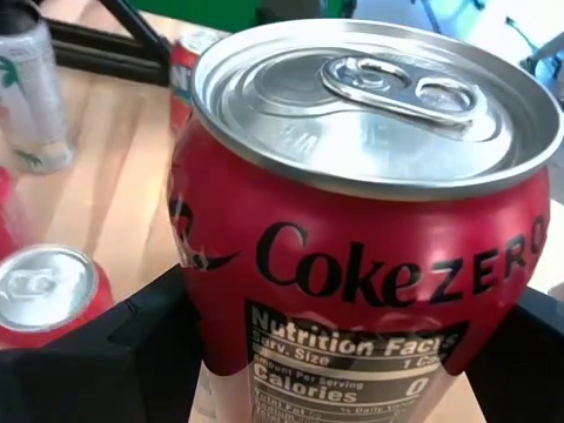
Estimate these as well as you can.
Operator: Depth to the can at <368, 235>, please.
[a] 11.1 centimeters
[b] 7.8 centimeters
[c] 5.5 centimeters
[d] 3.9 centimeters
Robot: c
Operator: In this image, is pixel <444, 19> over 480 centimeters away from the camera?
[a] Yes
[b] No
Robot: b
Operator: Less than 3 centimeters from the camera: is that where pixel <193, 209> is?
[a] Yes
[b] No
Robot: b
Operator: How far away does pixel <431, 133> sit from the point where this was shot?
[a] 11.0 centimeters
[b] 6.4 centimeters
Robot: b
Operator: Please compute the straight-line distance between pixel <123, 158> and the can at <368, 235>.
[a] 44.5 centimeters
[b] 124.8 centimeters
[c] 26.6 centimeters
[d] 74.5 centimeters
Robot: a
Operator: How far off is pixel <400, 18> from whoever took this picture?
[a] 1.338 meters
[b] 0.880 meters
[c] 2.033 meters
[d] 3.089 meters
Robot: d
